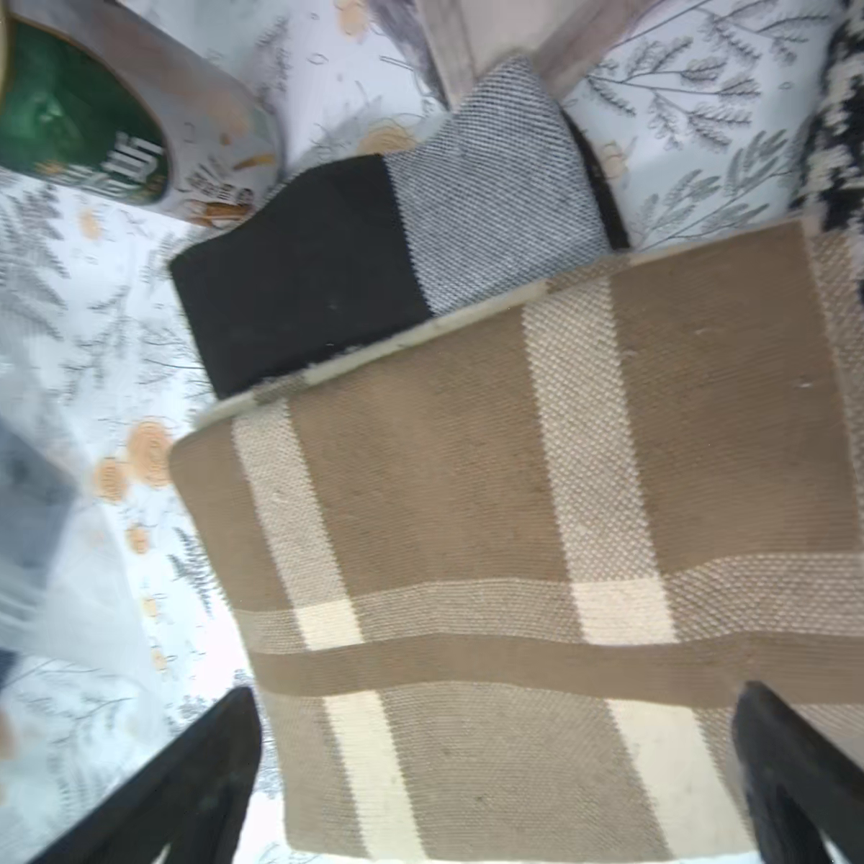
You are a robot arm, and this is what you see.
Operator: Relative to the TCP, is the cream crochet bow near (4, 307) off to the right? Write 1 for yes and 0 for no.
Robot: I don't see a cream crochet bow.
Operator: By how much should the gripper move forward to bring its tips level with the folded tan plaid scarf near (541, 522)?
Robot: 80 mm
